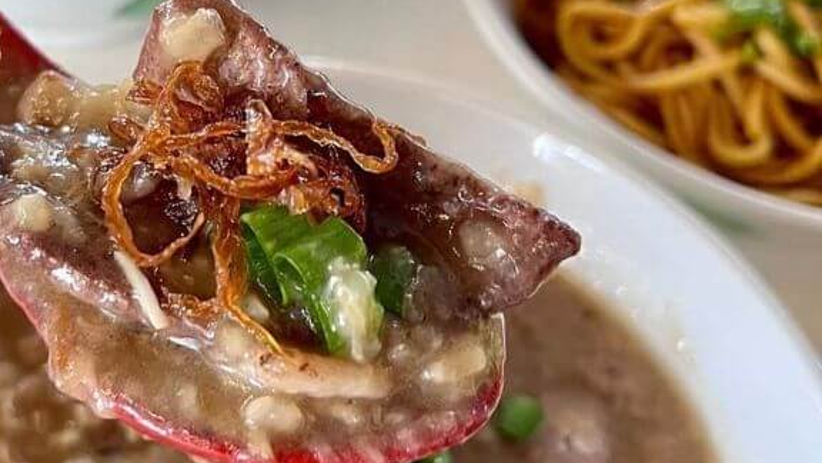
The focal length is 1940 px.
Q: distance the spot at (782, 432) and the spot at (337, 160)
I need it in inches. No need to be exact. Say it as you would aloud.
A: Three inches
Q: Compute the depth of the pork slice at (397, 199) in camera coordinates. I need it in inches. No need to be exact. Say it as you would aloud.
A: Nine inches
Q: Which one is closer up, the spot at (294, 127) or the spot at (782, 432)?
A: The spot at (294, 127)
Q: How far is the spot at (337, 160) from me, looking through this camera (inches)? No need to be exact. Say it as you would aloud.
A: Nine inches
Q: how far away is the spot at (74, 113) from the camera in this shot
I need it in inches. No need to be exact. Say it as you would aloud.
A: Nine inches
